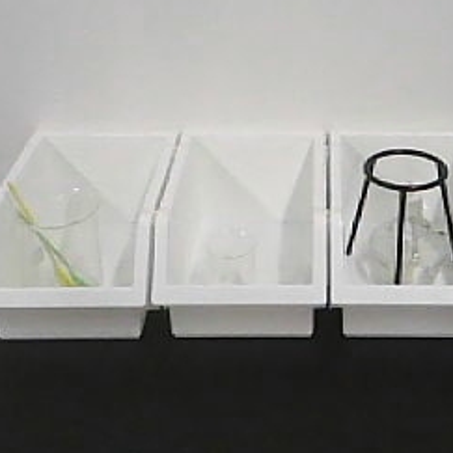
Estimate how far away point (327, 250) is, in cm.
82.0
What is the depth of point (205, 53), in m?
0.96
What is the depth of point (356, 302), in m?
0.81
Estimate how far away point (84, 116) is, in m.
0.98
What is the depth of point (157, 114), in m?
0.98
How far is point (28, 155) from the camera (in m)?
0.98
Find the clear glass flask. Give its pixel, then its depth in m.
(425, 263), 0.910 m
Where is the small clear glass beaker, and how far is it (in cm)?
(232, 247), 97.2 cm
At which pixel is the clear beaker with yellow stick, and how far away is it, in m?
(68, 235), 0.989 m
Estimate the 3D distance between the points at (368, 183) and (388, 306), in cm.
20.6
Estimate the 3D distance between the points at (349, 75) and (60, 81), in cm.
30.3
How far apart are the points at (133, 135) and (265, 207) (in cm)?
16.4
